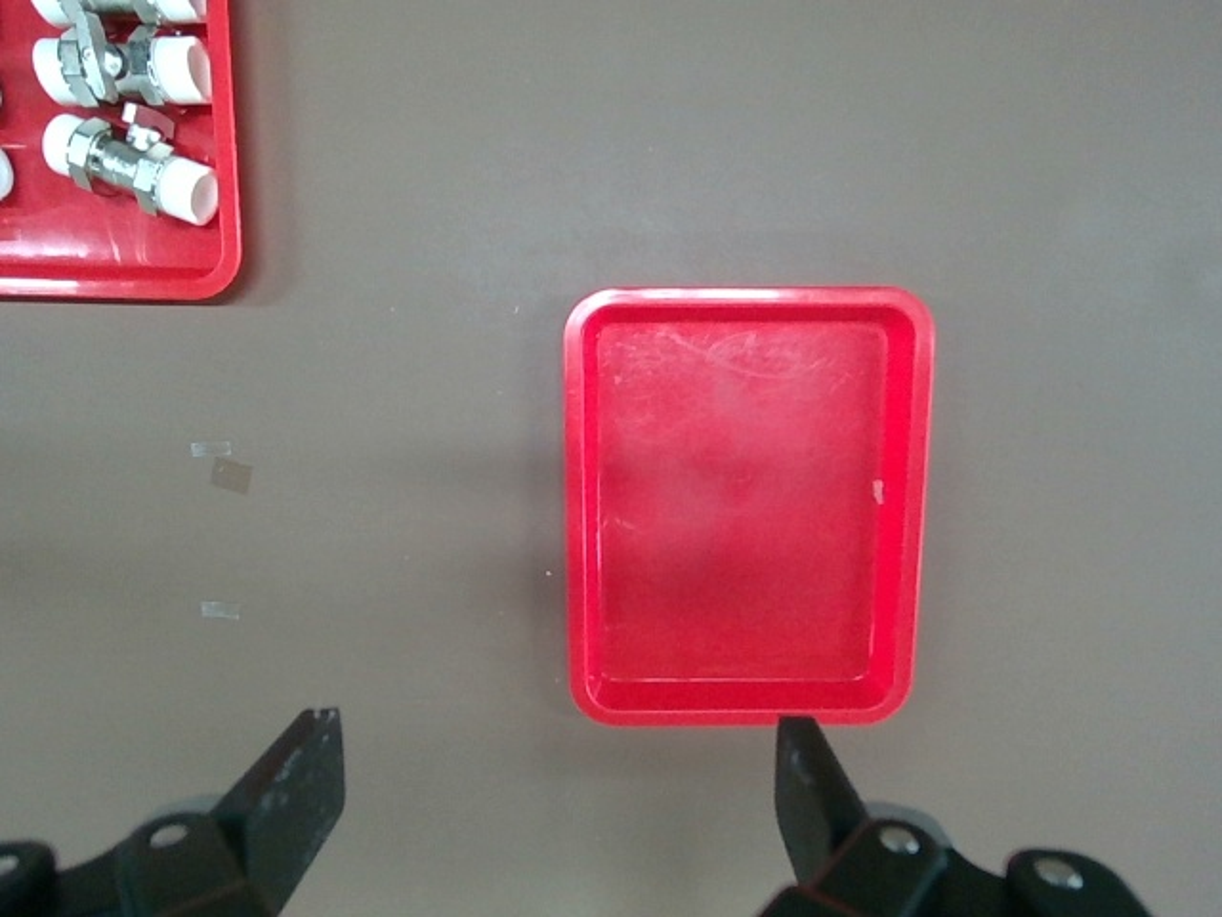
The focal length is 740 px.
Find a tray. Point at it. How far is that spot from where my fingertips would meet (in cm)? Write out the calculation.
Where the fingertips would meet: at (567, 730), depth ≈ 16.4 cm
Tray: at (749, 425), depth ≈ 56.0 cm
Ahead = object depth - fingertip depth = 56.0 - 16.4 = 39.6 cm
Right of the fingertips ≈ 11.2 cm
Down from the fingertips ≈ -8.7 cm
Total distance = sqrt(ahead^2 + right^2 + down^2) = sqrt(39.6^2 + 11.2^2 + (-8.7)^2) = 42.1 cm
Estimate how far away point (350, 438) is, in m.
0.57
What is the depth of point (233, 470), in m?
0.57
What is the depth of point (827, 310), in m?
0.53
